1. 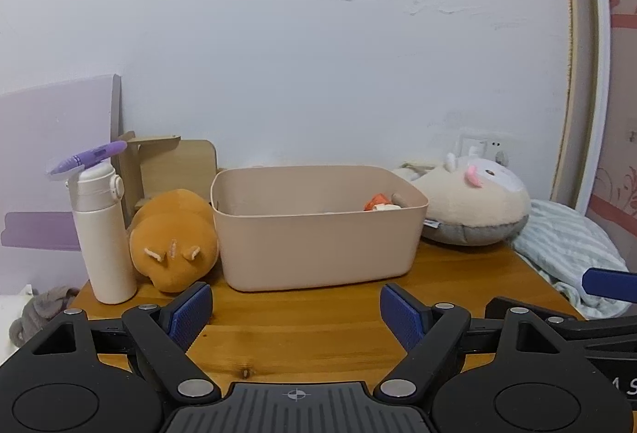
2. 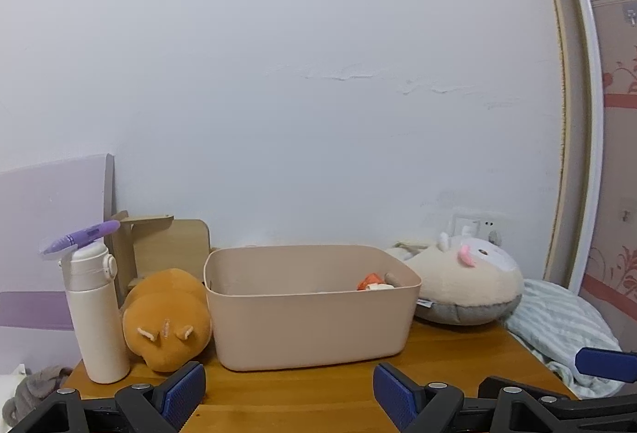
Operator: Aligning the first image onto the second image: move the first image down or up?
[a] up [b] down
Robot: [b]
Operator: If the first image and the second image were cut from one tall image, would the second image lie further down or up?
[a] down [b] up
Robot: [b]
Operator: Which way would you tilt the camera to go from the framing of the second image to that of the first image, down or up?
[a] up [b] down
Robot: [b]
